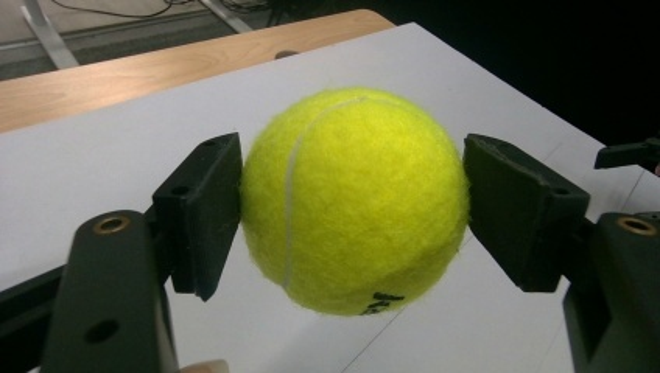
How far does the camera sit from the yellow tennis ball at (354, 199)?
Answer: 8.1 cm.
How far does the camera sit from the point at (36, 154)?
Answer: 26.1 cm.
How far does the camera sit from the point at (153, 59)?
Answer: 39.6 cm.
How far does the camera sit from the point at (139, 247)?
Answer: 6.5 cm.
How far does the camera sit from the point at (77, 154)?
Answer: 26.8 cm.
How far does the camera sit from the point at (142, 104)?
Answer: 31.8 cm.
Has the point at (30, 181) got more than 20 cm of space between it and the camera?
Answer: Yep.
